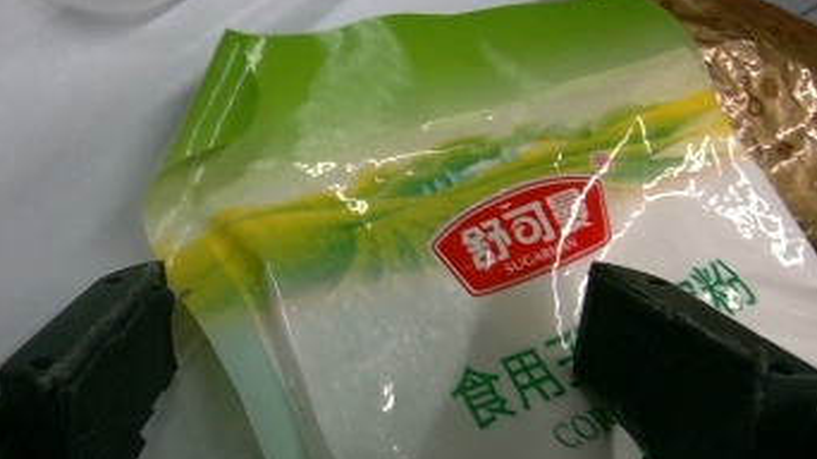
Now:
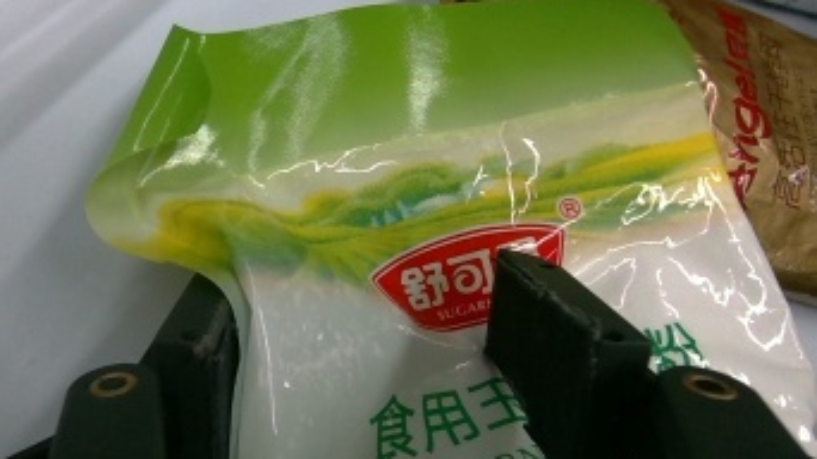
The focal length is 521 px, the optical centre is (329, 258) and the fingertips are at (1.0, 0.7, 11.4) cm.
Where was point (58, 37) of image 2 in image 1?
[265, 15]
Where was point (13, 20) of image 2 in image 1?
out of view
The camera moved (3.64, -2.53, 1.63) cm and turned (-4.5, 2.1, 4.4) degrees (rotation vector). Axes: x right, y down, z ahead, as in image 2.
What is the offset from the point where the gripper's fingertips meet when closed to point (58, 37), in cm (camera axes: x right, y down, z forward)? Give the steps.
Same point in image 1: (265, 15)
Lens distortion: small
Corrected for the turn = (265, 15) rotated by (4.5, -2.1, -4.4) degrees = (221, -32)
Parallax in x = 221 - 58 = 163 px
Pixels from centre = 221 - 329 = -108 px
Depth = (focal length * move right - pixels from centre * move ahead) / parallax = (521 * 3.64 - (-108) * 1.63) / 163 = (1896.44 - (-176.04)) / 163 = 2072.48 / 163 = 12.7 cm
Right of the camera = (x - centre x) * depth / focal length = (58 - 329) * 12.7 / 521 = -6.6 cm
Down from the camera = (y - centre y) * depth / focal length = (37 - 258) * 12.7 / 521 = -5.4 cm
From the fingertips = (right, down, depth) - fingertips = (-6.6, -5.4, 12.7) - (1.0, 0.7, 11.4) = (-7.6, -6.1, 1.3) cm
Between the fingers? no
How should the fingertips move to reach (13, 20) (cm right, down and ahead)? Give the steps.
Same point in image 1: out of view, so can't triangulate
Estimated depth ~ 12.3 cm
Right of the camera ~ -7.6 cm
Down from the camera ~ -5.7 cm
From the fingertips = (right, down, depth) - fingertips = (-7.6, -5.7, 12.3) - (1.0, 0.7, 11.4) = (-8.6, -6.4, 0.9) cm
Between the fingers? no
